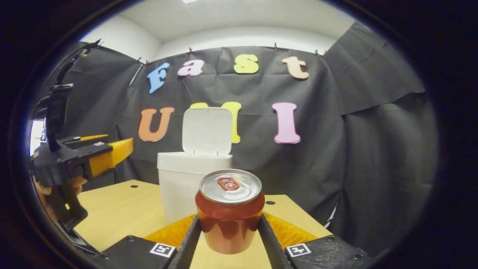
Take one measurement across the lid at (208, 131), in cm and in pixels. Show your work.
Real span ≈ 18.9 cm
Opposite edges: (182, 131), (232, 131)
Span in pixels = 232 − 182 = 50 px
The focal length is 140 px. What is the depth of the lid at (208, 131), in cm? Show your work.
Depth = focal length × real span / span in pixels = 140 × 18.9 / 50 = 52.9 cm
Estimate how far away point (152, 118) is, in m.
0.896
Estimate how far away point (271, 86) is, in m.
0.820
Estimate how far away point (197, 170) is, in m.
0.323
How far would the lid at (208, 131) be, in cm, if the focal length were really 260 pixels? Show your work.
Depth = focal length × real span / span in pixels = 260 × 18.9 / 50 = 98.3 cm
